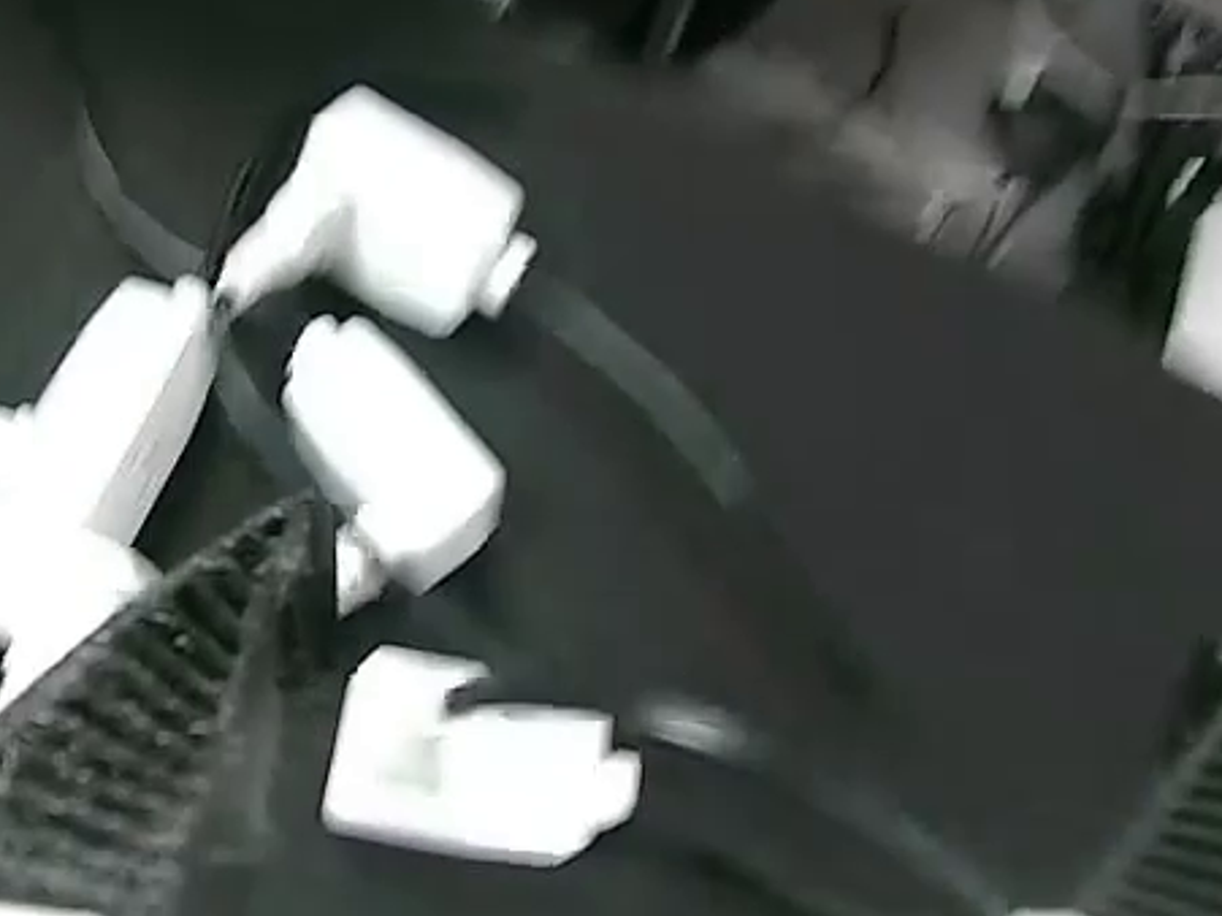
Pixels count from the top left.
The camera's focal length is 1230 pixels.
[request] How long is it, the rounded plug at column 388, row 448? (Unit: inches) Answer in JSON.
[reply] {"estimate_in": 2.3}
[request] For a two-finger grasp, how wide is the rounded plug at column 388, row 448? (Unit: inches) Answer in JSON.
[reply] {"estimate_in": 1.3}
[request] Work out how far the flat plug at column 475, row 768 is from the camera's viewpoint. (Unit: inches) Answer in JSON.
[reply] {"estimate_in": 9.3}
